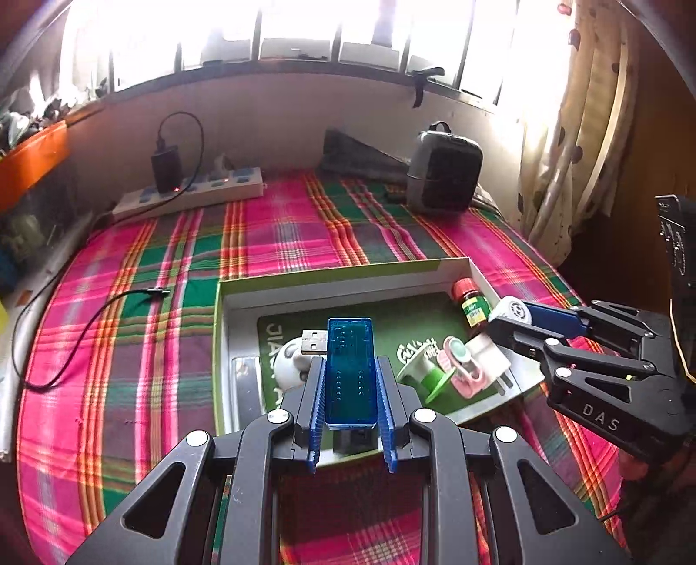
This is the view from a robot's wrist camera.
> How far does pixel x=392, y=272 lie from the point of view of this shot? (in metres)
Around 0.242 metres.
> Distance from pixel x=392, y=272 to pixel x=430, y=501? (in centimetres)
The distance is about 20.9 centimetres.
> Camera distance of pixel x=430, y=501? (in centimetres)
Estimated at 4.7 centimetres.
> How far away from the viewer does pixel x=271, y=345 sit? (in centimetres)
I'd estimate 20.3 centimetres.
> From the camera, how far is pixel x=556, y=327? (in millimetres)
It's roughly 141 millimetres from the lens.
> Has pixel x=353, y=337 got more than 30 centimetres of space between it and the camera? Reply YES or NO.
NO
